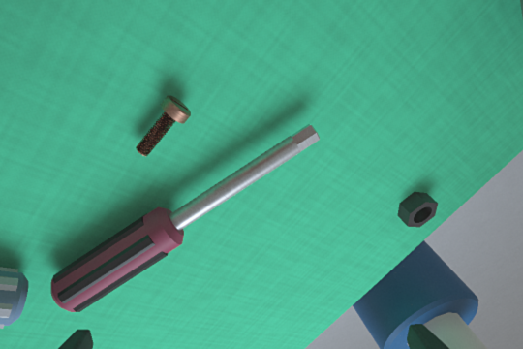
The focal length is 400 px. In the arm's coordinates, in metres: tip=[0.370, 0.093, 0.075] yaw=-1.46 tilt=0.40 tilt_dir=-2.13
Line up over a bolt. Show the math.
Bolt: at (164, 123)
Going straight down, the gripper lands at: (186, 170)
Gap right in the image: about -0.007 m
Gap up in the image: about 0.030 m
Image right, in the arm's axes = (cos(yaw), sin(yaw)) = (cos(-1.46), sin(-1.46)) = (0.111, -0.994)
Image up, in the arm's axes = (-sin(yaw), cos(yaw)) = (0.994, 0.111)
Move = gap right * image right + gap up * image up = -0.007 * (0.111, -0.994) + 0.030 * (0.994, 0.111) = (0.029, 0.010) m
Target = tip + move = (0.370, 0.093) + (0.029, 0.010) = (0.399, 0.103) m
Length of the move = sqrt(0.029^2 + 0.010^2) = 0.031 m
Lined up to begin with (within 0.02 m)? 0.031 >= 0.02, so no
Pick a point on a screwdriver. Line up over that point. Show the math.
Screwdriver: at (160, 232)
Going straight down, the gripper lands at: (186, 170)
Gap right in the image: about -0.017 m
Gap up in the image: about -0.015 m
Image right, in the arm's axes = (cos(yaw), sin(yaw)) = (cos(-1.46), sin(-1.46)) = (0.111, -0.994)
Image up, in the arm's axes = (-sin(yaw), cos(yaw)) = (0.994, 0.111)
Move = gap right * image right + gap up * image up = -0.017 * (0.111, -0.994) + (-0.015) * (0.994, 0.111) = (-0.017, 0.015) m
Target = tip + move = (0.370, 0.093) + (-0.017, 0.015) = (0.353, 0.108) m
Length of the move = sqrt((-0.017)^2 + 0.015^2) = 0.023 m
Lined up to begin with (within 0.02 m)? 0.023 >= 0.02, so no
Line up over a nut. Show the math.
Nut: at (414, 206)
Going straight down, the gripper lands at: (186, 170)
Gap right in the image: about 0.130 m
Gap up in the image: about -0.056 m
Image right, in the arm's axes = (cos(yaw), sin(yaw)) = (cos(-1.46), sin(-1.46)) = (0.111, -0.994)
Image up, in the arm's axes = (-sin(yaw), cos(yaw)) = (0.994, 0.111)
Move = gap right * image right + gap up * image up = 0.130 * (0.111, -0.994) + (-0.056) * (0.994, 0.111) = (-0.041, -0.135) m
Target = tip + move = (0.370, 0.093) + (-0.041, -0.135) = (0.329, -0.042) m
Length of the move = sqrt((-0.041)^2 + (-0.135)^2) = 0.141 m
Lined up to begin with (within 0.02 m)? 0.141 >= 0.02, so no
